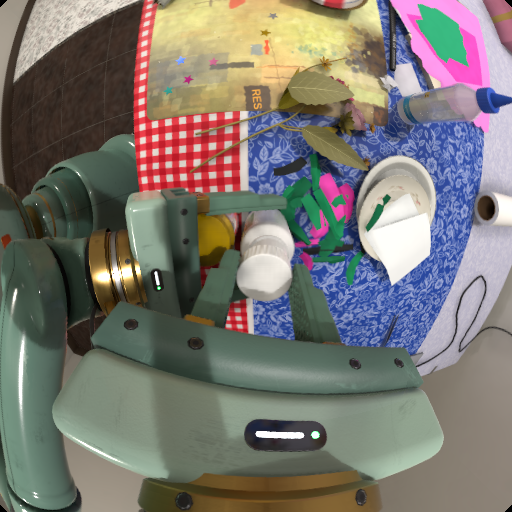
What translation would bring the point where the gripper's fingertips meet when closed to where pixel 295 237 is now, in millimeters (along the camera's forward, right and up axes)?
(116, 44, 33)

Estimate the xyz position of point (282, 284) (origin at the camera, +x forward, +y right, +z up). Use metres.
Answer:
(0.143, 0.018, -0.019)

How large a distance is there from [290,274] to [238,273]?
0.034 m

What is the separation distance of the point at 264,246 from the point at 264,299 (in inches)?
1.47

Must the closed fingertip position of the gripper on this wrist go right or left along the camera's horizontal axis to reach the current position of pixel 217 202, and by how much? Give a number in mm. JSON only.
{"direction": "left", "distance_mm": 35}

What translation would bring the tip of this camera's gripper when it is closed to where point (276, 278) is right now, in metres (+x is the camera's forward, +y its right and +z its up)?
(-0.011, 0.007, -0.005)

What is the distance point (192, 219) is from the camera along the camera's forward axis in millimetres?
137

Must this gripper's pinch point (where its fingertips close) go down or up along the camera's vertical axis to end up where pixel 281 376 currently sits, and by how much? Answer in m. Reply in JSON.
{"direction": "down", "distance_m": 0.023}

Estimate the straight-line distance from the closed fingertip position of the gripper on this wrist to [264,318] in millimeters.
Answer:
199

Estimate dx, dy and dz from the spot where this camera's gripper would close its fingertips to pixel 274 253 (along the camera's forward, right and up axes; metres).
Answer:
(-0.015, 0.006, 0.011)

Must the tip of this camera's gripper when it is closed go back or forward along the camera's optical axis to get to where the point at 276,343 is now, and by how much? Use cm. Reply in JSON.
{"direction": "back", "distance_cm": 9.0}

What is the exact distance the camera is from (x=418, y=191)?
211 mm

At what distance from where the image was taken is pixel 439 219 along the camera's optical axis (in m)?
0.245

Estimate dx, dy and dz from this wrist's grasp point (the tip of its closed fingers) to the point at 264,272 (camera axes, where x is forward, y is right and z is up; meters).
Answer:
(-0.013, -0.001, -0.001)

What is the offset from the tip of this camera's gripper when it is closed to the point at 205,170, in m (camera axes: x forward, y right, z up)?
(0.081, -0.065, 0.109)

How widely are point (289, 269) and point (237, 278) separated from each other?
0.114ft

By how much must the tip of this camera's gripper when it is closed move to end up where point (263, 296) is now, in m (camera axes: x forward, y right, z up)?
(-0.004, -0.001, -0.019)

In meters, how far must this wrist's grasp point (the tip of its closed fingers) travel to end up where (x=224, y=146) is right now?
0.156

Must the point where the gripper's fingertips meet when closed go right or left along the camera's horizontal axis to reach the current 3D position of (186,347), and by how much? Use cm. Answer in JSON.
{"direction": "left", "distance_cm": 2.5}

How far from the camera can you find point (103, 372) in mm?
37
